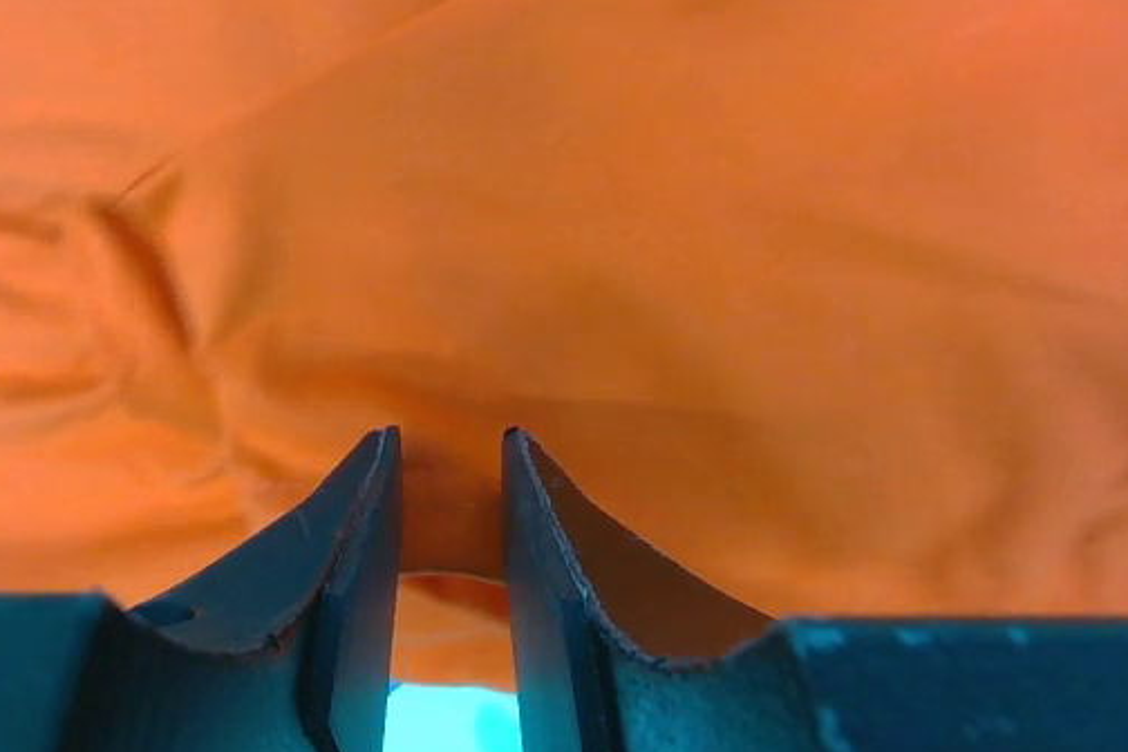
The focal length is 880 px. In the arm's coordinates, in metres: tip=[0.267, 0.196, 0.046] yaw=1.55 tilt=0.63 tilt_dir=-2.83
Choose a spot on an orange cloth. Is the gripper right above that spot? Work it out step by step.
Orange cloth: at (182, 142)
Spot straight below the gripper: (474, 412)
Error right in the image ~ -0.063 m
Error up in the image ~ 0.049 m
Image right, in the arm's axes = (cos(yaw), sin(yaw)) = (cos(1.55), sin(1.55)) = (0.021, 1.000)
Image up, in the arm's axes = (-sin(yaw), cos(yaw)) = (-1.000, 0.021)
Move = error right * image right + error up * image up = -0.063 * (0.021, 1.000) + 0.049 * (-1.000, 0.021) = (-0.050, -0.062) m
New position = tip + move = (0.267, 0.196) + (-0.050, -0.062) = (0.217, 0.134) m
Length of the move = sqrt((-0.050)**2 + (-0.062)**2) = 0.080 m
Lined up (within 0.02 m)? 0.080 >= 0.02, so no
